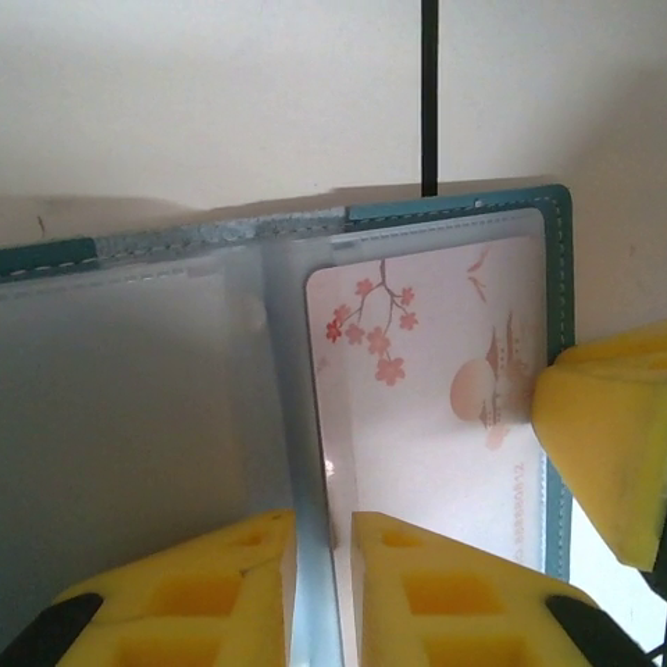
gripper lateral delta to the blossom-printed credit card at (428, 377): 2 centimeters right
the blossom-printed credit card at (428, 377) approach depth from fingertips: 3 centimeters
